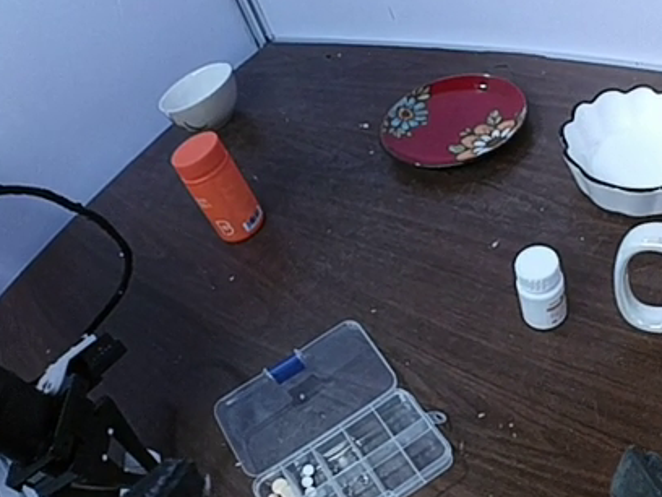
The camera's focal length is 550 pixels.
**Question:** Which lies at a greater distance from the gripper's fingertips, the pill box at column 330, row 410 or the orange bottle at column 210, row 174?
**Answer:** orange bottle

**Question:** Quick question: the white bowl at column 643, row 146 or the white-capped bottle at column 539, row 272, which is closer to the gripper's fingertips?
**Answer:** white-capped bottle

